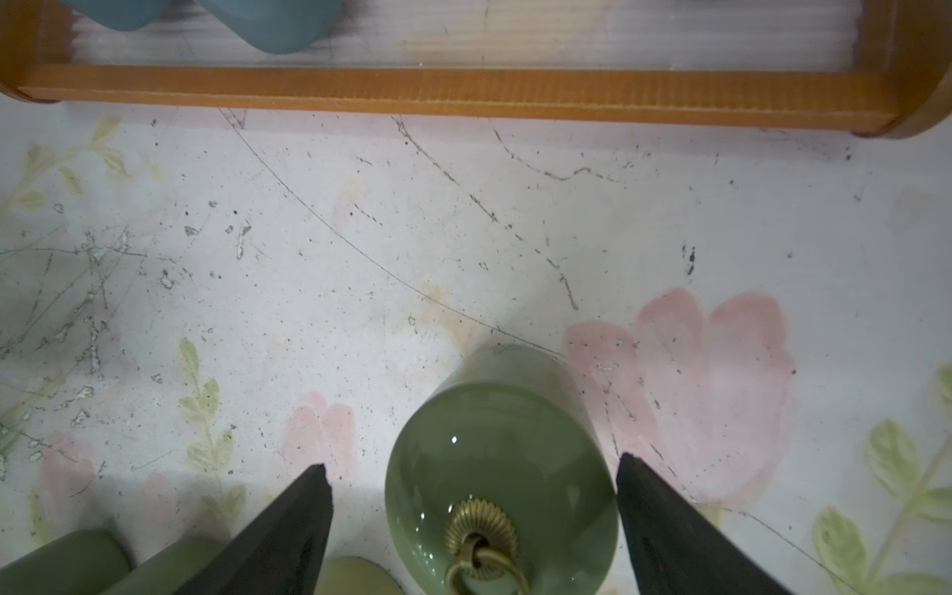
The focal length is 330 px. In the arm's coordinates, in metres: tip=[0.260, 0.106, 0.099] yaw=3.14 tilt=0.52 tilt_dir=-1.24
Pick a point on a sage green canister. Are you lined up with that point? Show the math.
Sage green canister: at (500, 490)
Where the gripper would land: (473, 481)
Error right in the image ~ 0.008 m
Error up in the image ~ 0.001 m
Image right, in the arm's axes = (cos(yaw), sin(yaw)) = (cos(3.14), sin(3.14)) = (-1.000, 0.002)
Image up, in the arm's axes = (-sin(yaw), cos(yaw)) = (-0.002, -1.000)
Move = error right * image right + error up * image up = 0.008 * (-1.000, 0.002) + 0.001 * (-0.002, -1.000) = (-0.008, -0.001) m
Target = tip + move = (0.260, 0.106) + (-0.008, -0.001) = (0.252, 0.105) m
Length of the move = sqrt((-0.008)**2 + (-0.001)**2) = 0.008 m
Lined up (within 0.02 m)? 0.008 < 0.02, so yes
